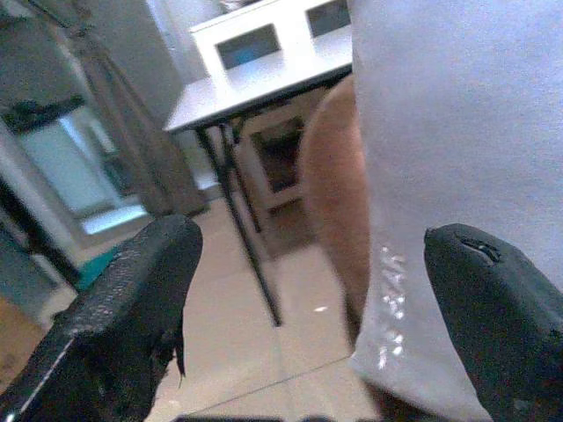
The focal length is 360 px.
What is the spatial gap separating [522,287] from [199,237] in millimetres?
75

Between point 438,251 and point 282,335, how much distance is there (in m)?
0.982

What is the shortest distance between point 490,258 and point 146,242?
0.244 feet

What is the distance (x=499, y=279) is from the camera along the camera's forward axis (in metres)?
0.072

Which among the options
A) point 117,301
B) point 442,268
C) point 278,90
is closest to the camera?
point 117,301

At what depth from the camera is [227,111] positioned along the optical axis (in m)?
0.784

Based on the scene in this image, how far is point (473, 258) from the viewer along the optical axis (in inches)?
3.16

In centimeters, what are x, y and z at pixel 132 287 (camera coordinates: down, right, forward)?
(1.4, -2.8, 6.4)

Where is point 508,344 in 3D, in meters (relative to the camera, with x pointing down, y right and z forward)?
(0.025, 0.042, 0.068)

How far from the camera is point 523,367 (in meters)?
0.064

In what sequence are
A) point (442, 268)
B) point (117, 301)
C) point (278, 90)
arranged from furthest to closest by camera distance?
point (278, 90), point (442, 268), point (117, 301)

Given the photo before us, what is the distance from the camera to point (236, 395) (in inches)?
36.88

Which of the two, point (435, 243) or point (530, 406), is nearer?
point (530, 406)

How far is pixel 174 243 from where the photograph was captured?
0.254 feet

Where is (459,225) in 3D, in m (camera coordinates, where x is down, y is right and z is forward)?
(0.004, 0.044, 0.092)

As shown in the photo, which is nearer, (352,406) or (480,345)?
(480,345)

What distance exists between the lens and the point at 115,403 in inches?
2.51

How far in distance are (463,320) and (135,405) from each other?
7.2 centimetres

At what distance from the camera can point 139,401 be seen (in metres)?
0.069

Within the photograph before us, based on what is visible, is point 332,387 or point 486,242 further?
point 332,387

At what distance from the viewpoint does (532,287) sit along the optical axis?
67 mm

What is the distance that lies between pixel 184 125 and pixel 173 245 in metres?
0.756

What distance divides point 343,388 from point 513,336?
3.037 feet
